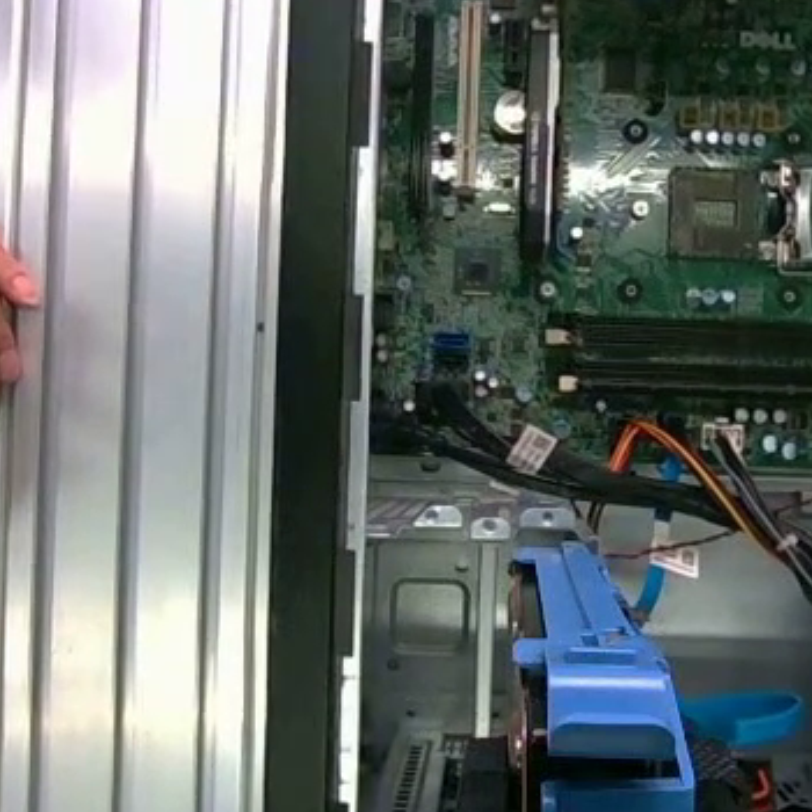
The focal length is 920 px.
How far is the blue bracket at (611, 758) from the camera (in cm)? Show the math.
Real size ≈ 2.1 cm
Opposite edges: (547, 764), (688, 751)
Size in the image = √((688 − 547)² + (764 − 751)²) = 142 px
Distance from the camera = focal length × real size / size in the image = 920 × 2.1 / 142 = 13.6 cm
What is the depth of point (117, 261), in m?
0.44
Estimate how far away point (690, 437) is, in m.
0.41
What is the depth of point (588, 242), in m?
0.43
